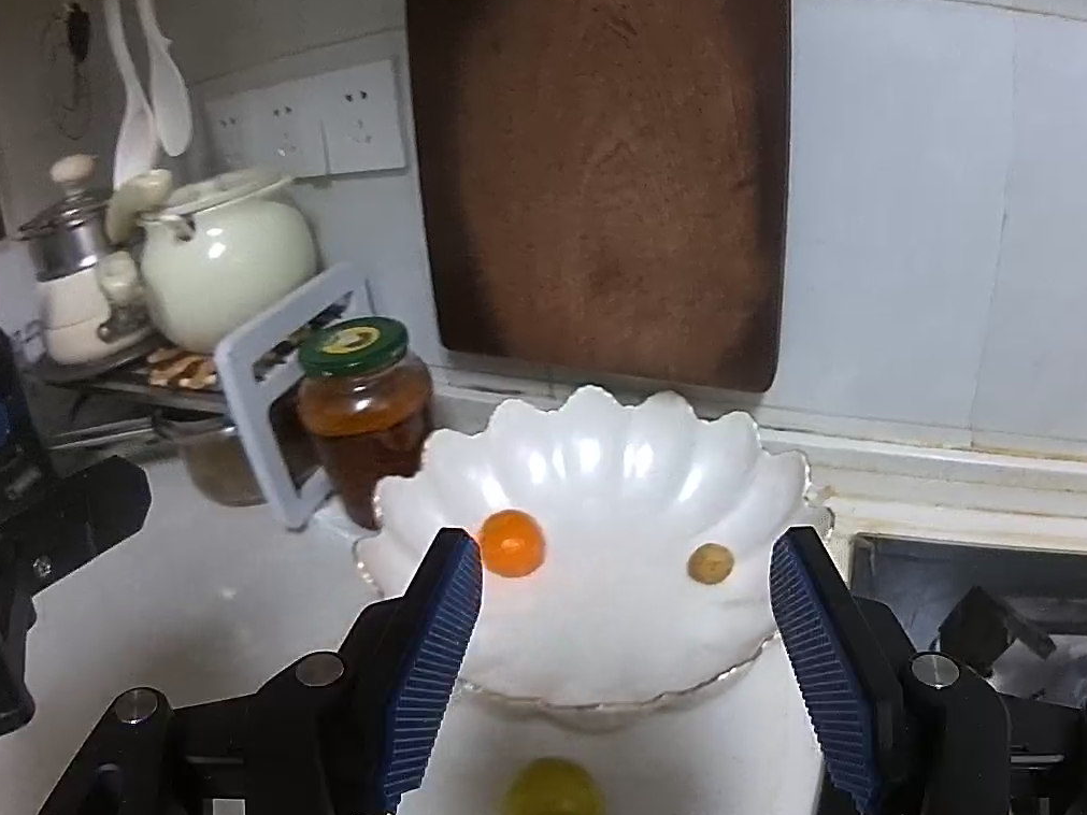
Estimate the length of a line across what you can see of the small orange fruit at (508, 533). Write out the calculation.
True size: about 4.4 cm
Opposite edges: (504, 510), (518, 577)
Apparent size = sqrt((518 - 504)^2 + (577 - 510)^2) = 68 px
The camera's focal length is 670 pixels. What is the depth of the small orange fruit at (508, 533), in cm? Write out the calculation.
Depth = focal length * true size / apparent size = 670 * 4.4 / 68 = 43.4 cm
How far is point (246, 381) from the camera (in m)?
0.41
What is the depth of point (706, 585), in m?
0.40
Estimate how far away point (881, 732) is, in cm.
6.6
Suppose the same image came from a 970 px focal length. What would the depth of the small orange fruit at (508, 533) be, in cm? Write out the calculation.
Depth = focal length * true size / apparent size = 970 * 4.4 / 68 = 62.8 cm
